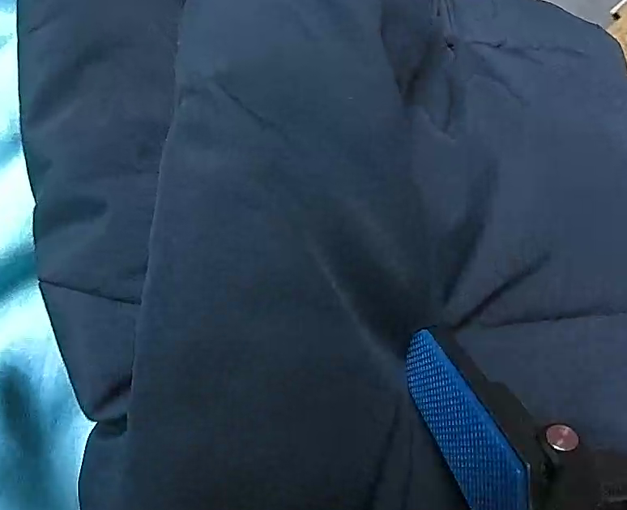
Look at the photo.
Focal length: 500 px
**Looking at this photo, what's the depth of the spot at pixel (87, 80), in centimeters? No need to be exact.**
11 centimeters

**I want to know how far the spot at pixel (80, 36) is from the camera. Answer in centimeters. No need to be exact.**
11 centimeters

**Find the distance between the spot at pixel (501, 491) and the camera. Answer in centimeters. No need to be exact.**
7 centimeters

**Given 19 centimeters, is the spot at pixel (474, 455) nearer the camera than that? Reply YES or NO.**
YES

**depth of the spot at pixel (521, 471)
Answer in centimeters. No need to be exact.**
7 centimeters

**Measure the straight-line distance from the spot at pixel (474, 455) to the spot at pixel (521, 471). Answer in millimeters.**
15 millimeters

